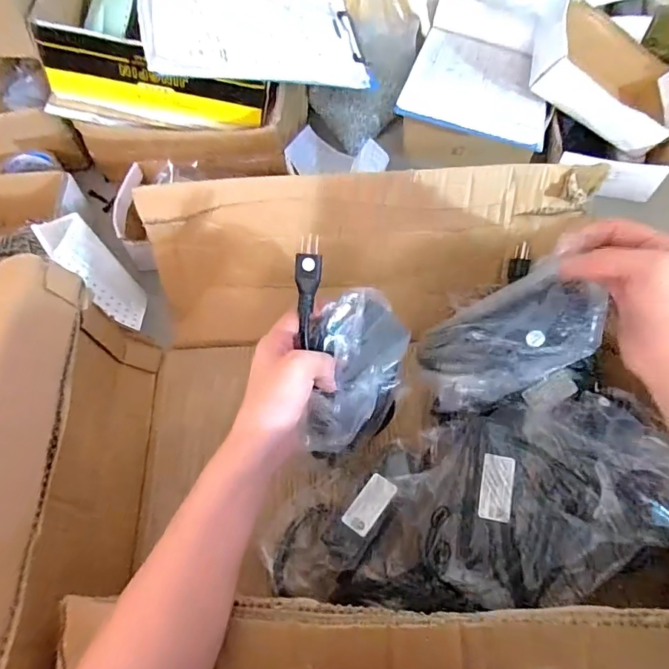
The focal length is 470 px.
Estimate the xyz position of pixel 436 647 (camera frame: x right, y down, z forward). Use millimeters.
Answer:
(70, 215, 323)

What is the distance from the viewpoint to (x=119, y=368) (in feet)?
1.803

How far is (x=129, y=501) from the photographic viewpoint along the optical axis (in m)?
0.504

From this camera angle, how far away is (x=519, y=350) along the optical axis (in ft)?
1.497

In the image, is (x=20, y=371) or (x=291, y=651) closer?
(x=291, y=651)

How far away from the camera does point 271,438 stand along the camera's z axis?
0.352 metres

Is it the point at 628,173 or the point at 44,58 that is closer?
the point at 44,58

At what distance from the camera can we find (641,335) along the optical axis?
0.327m

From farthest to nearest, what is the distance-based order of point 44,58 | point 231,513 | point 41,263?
1. point 44,58
2. point 41,263
3. point 231,513

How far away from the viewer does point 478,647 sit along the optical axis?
0.322 metres

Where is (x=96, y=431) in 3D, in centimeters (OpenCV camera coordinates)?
(-25.4, 10.4, 50.3)

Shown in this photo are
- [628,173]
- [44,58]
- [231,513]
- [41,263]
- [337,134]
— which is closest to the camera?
[231,513]

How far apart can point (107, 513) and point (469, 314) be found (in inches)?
16.50

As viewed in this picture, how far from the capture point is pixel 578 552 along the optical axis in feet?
1.288

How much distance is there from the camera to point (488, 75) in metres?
0.753

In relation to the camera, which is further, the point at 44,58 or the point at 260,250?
the point at 44,58

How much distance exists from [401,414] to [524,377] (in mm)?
157

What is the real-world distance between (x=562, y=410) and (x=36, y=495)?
0.495 m

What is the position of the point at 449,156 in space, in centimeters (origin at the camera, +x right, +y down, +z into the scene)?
(19.0, -29.3, 77.3)

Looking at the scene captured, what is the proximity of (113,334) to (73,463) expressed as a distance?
154mm

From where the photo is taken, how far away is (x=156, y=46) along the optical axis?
1.973 ft

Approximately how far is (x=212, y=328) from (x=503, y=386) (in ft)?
1.219

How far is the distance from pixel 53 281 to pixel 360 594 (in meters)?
0.422
